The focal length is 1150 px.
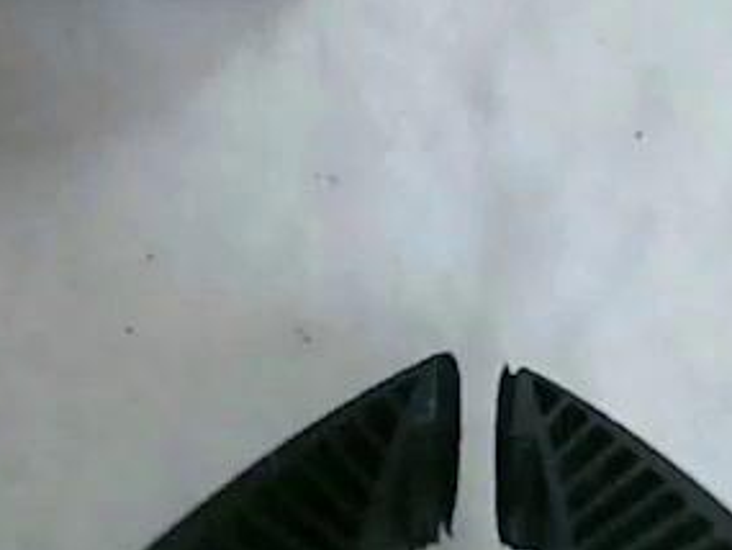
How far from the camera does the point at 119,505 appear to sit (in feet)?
0.50

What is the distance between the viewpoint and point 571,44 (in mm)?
152

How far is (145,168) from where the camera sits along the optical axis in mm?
155

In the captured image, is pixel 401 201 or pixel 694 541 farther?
pixel 401 201

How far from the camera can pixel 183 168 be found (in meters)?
0.15

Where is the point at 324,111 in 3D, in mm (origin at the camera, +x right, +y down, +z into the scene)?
(-5, -21, 154)

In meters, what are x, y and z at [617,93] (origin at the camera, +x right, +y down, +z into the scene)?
(0.033, -0.024, 0.152)

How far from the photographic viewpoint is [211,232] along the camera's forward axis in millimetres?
154

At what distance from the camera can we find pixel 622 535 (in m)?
0.10

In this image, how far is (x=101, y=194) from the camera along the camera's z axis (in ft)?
0.51

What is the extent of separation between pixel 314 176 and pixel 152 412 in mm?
36

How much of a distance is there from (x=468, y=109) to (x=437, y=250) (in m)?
0.02

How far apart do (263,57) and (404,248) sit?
0.03 meters

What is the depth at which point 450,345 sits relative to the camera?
0.495 feet

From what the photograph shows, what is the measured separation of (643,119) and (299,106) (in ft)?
0.15

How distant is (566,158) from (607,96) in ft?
0.03

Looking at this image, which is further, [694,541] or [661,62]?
[661,62]

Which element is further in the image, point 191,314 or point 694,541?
point 191,314

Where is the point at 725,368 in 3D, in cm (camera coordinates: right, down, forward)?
(4.7, 1.2, 14.8)

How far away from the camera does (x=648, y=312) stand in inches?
5.88

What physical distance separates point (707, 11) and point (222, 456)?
0.09 m
